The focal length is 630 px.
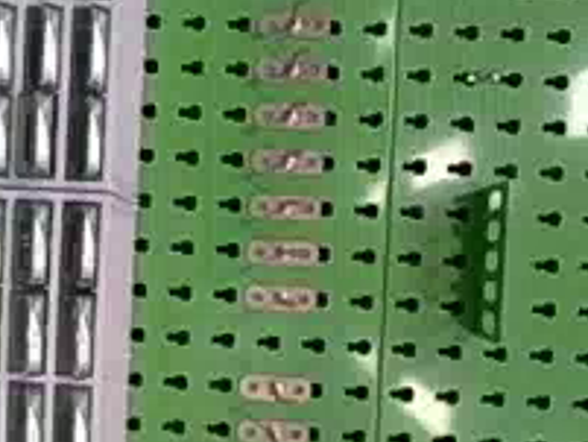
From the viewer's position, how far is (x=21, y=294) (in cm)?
52.3

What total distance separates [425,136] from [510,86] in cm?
11.3

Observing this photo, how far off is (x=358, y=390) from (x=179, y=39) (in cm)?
43.8

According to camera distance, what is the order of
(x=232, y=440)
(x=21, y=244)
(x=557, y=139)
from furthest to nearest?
(x=557, y=139)
(x=232, y=440)
(x=21, y=244)

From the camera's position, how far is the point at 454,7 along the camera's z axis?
732 millimetres

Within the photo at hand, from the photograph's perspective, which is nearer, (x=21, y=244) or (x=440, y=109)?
(x=21, y=244)

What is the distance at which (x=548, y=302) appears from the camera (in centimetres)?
72.8

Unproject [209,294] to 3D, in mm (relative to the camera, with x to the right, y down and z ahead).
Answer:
(-95, 81, 688)

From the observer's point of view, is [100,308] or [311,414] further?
[311,414]

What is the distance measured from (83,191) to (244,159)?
0.710 feet

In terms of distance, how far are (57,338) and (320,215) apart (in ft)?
1.03

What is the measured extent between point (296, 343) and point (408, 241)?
16.5cm

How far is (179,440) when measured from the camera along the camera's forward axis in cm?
67.6

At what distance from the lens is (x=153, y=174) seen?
690 millimetres

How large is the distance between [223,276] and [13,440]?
27.5 cm

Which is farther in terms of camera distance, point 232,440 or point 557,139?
point 557,139

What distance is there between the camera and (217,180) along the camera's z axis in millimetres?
697

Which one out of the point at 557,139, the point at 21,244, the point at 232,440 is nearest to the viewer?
the point at 21,244

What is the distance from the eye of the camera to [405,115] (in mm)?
720

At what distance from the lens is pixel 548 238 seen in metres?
0.73

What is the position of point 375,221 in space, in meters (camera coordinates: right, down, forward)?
(0.086, 0.001, 0.710)

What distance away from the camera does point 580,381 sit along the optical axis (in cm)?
72.3

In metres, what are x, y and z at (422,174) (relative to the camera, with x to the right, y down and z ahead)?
(0.137, -0.050, 0.723)
